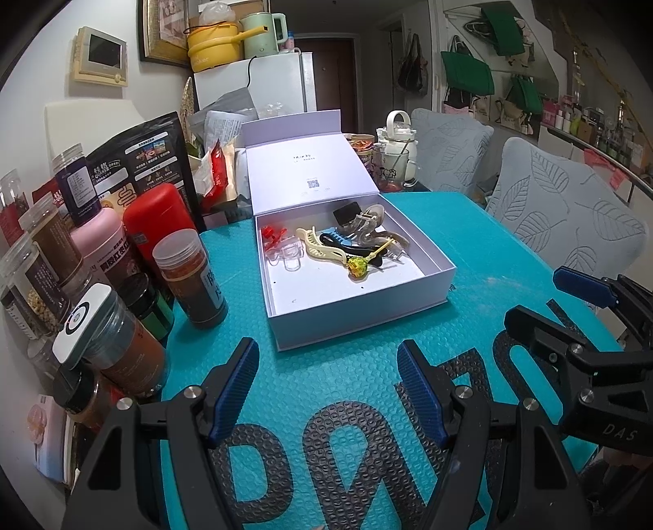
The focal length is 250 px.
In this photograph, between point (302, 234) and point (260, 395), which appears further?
point (302, 234)

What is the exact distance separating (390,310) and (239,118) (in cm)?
55.6

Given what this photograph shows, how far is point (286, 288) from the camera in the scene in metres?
0.339

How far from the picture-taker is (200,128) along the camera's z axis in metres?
0.540

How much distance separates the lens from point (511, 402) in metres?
0.185

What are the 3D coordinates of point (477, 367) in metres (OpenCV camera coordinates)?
(0.168, 0.102, 0.226)

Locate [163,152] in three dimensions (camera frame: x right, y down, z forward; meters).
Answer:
(-0.284, -0.217, 0.334)

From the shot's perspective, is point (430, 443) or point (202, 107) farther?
point (202, 107)

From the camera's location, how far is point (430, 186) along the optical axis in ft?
2.708

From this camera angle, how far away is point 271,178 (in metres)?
0.428

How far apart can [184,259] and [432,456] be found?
12.13 inches

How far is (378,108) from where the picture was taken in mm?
2782

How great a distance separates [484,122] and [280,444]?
2444mm

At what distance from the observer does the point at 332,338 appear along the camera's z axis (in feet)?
0.905

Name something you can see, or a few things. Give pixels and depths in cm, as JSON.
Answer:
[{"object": "dimpled teal mat", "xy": [327, 375], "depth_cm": 24.3}, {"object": "shallow white cardboard box", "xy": [359, 302], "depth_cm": 25.1}, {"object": "yellow lollipop", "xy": [359, 267], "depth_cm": 33.1}]

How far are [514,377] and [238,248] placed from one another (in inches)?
17.92

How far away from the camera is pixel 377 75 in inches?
97.86

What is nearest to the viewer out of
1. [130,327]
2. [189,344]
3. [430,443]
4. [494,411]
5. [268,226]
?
[494,411]
